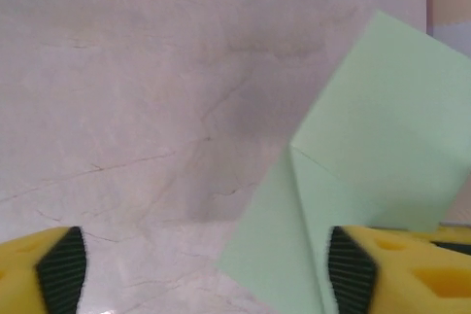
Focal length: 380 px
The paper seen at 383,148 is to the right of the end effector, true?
yes
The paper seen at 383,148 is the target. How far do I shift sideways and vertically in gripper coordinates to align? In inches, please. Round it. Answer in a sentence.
Go 4 inches right and 2 inches down.
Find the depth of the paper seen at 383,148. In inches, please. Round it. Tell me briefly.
Roughly 9 inches.
